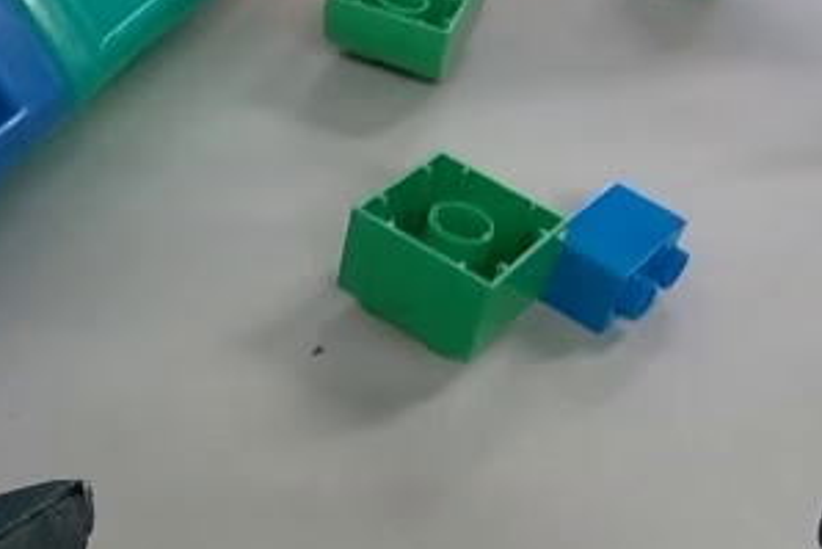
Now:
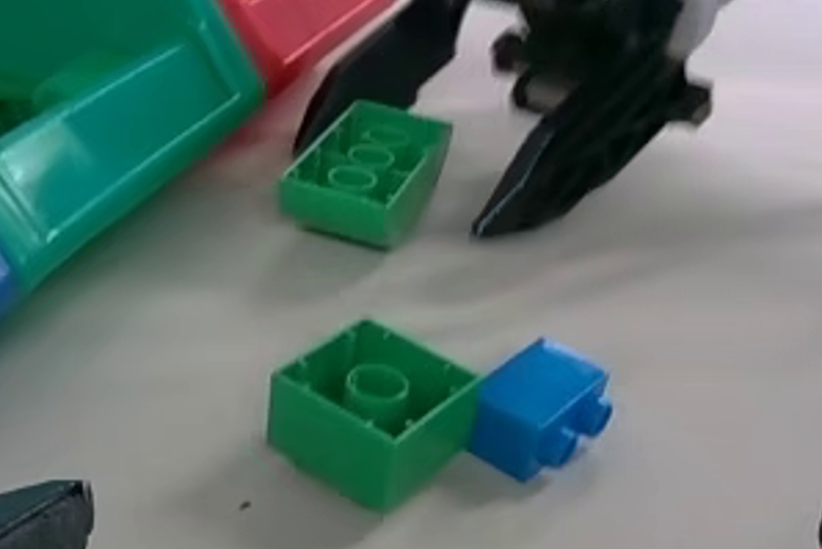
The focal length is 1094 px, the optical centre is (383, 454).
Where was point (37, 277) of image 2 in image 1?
[89, 92]
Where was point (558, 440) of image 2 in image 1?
[639, 291]
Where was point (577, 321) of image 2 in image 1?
[640, 165]
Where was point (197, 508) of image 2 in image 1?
[269, 353]
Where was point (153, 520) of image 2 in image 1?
[224, 363]
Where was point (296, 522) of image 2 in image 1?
[374, 370]
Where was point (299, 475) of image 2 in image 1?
[371, 320]
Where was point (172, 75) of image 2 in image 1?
out of view
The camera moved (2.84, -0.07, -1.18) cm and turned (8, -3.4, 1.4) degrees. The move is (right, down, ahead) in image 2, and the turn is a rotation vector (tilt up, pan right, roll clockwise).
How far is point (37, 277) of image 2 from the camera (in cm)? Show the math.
Match in image 1: (89, 92)
Lens distortion: small
Without the rotation = (89, 92) rotated by (-8, 3.4, -1.4) degrees = (160, 265)
Shift in x = 160 - 37 = 123 px
Pixels from centre = 160 - 383 = -223 px
Depth = (focal length · move right - pixels from centre · move ahead) / shift = (1094 · 2.84 - (-223) · (-1.18)) / 123 = (3106.96 - 263.14) / 123 = 2843.82 / 123 = 23.1 cm
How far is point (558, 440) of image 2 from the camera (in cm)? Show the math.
Match in image 1: (639, 291)
Lens distortion: small
Without the rotation = (639, 291) rotated by (-8, 3.4, -1.4) degrees = (703, 437)
Shift in x = 703 - 558 = 145 px
Pixels from centre = 703 - 383 = 320 px
Depth = (focal length · move right - pixels from centre · move ahead) / shift = (1094 · 2.84 - 320 · (-1.18)) / 145 = (3106.96 - (-377.6)) / 145 = 3484.56 / 145 = 24.0 cm
